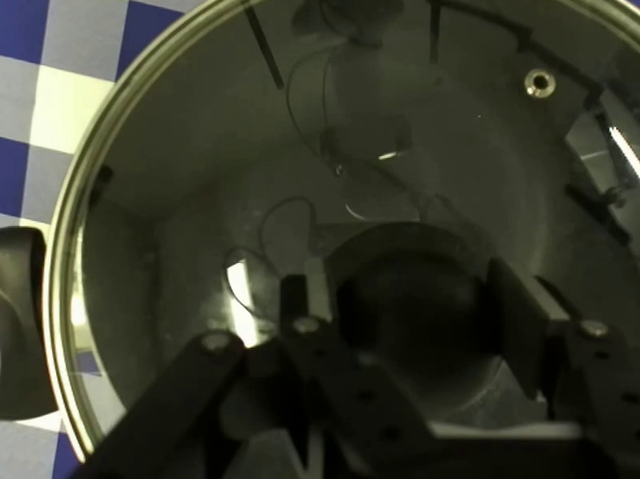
range the spot at column 2, row 366 to the spot at column 179, row 153 (inches):
5
measured depth of the spot at column 208, row 270 (inches):
8
viewer distance to the spot at column 154, row 96 (inches):
8
excess range of the spot at column 179, row 153 relative to the spot at column 350, row 361 (inches):
4
the spot at column 433, row 213 depth (from camera) (inches):
8
the spot at column 563, row 233 depth (from camera) (inches):
8
